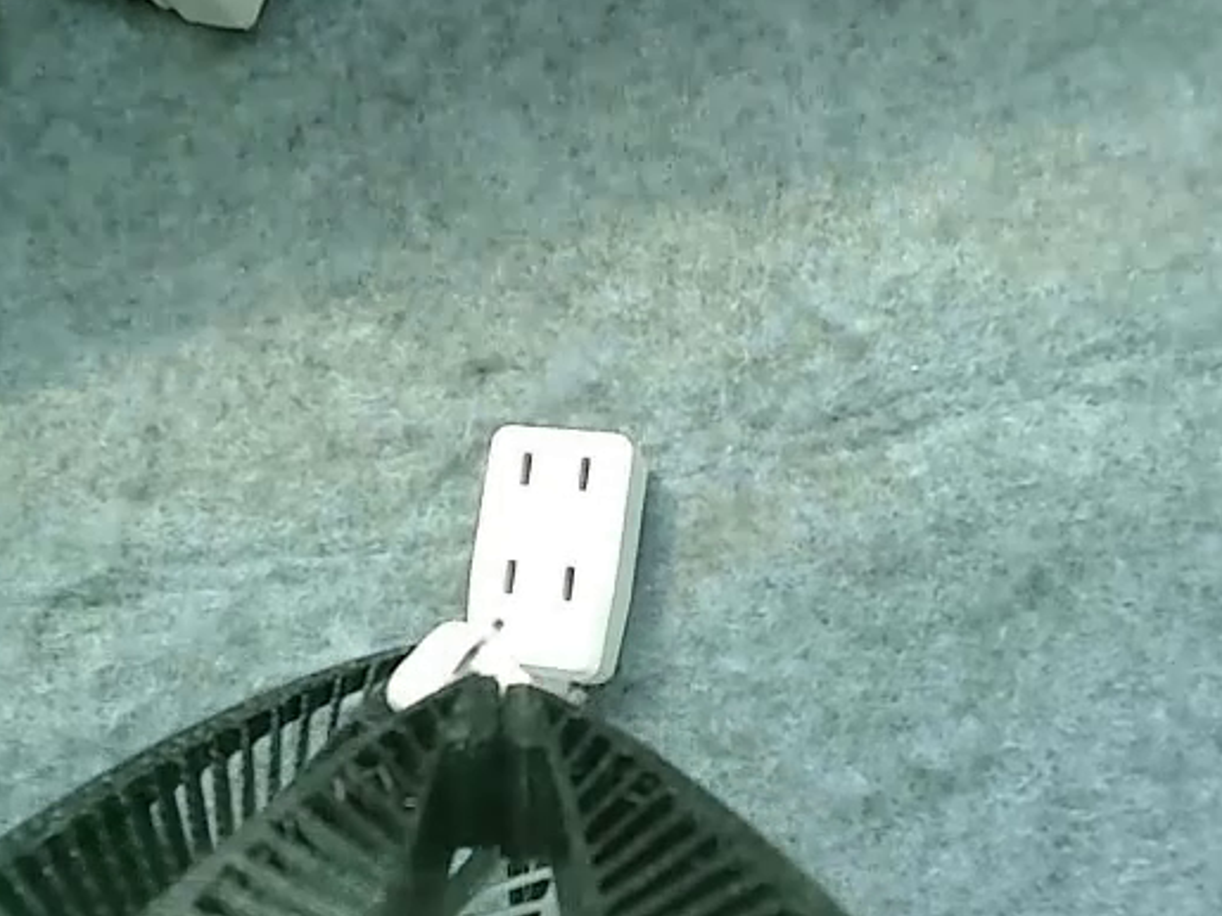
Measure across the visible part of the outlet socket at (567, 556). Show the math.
Physical size: about 3.2 cm
Edge pixels: (475, 542), (635, 567)
Size in pixels = sqrt((635 - 475)^2 + (567 - 542)^2) = 162 px
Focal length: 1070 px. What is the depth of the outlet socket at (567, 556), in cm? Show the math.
Depth = focal length * physical size / size in pixels = 1070 * 3.2 / 162 = 21.1 cm
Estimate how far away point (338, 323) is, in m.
0.246
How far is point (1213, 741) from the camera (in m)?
0.208
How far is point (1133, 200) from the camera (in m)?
0.229
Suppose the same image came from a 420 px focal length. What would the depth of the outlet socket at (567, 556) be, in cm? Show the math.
Depth = focal length * physical size / size in pixels = 420 * 3.2 / 162 = 8.3 cm
